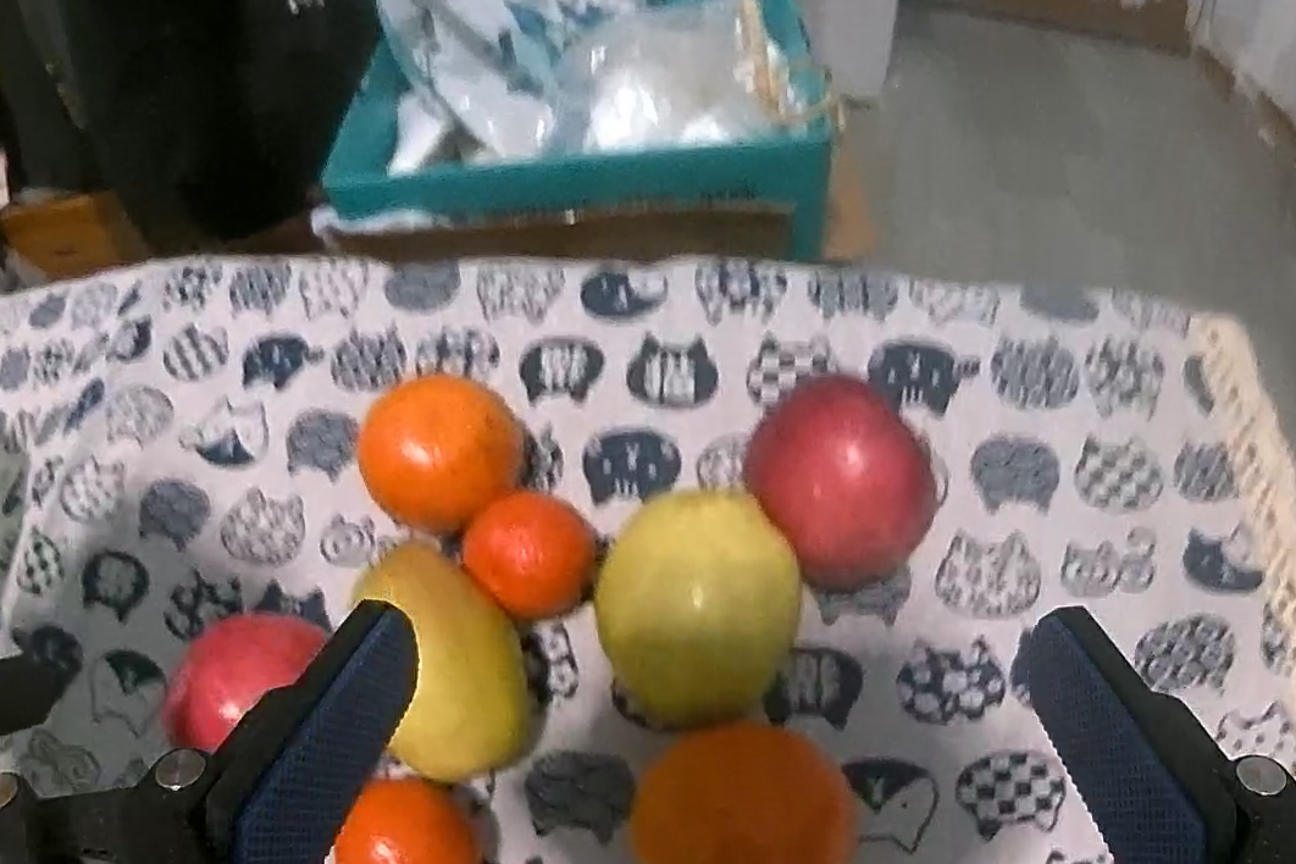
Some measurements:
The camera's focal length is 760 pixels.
Which direction in the image, down or up, should the apple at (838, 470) be moved toward the small orange fruit at (743, 818)? Down
does moving the small orange fruit at (743, 818) to the teal crate at (785, 167) mean bringing it closer to the camera or farther from the camera? Farther
Toward the yellow-green fruit at (696, 603), how far does the apple at (838, 470) need to go in each camera direction: left/right, up/down, forward/back? Left by 4.5 centimetres; down by 3.8 centimetres; back by 1.9 centimetres
is a 10 centimetres opening between the fingers too small for the apple? No
On screen, relative to the small orange fruit at (743, 818), is the teal crate at (785, 167) up or down? Up
